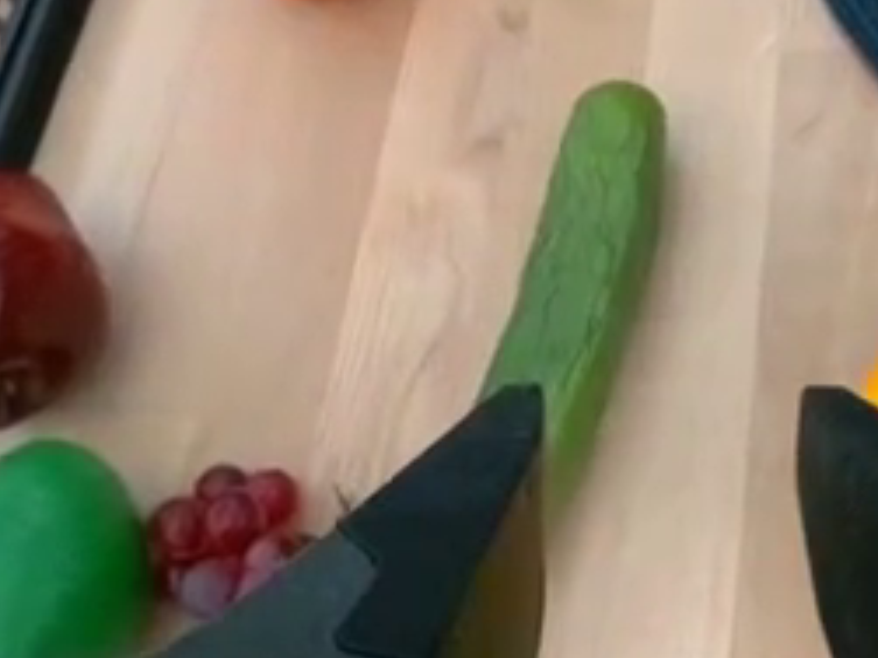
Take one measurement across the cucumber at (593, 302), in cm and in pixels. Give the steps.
True size ≈ 3.3 cm
Edges: (524, 280), (634, 315)
Apparent size = √((634 − 524)² + (315 − 280)²) = 115 px
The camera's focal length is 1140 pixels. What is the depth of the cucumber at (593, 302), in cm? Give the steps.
Distance = focal length × true size ÷ apparent size = 1140 × 3.3 ÷ 115 = 32.7 cm
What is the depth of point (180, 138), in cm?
43.8
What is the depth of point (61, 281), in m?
0.37
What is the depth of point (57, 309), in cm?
37.2
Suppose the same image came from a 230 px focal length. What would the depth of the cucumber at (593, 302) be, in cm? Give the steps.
Distance = focal length × true size ÷ apparent size = 230 × 3.3 ÷ 115 = 6.6 cm
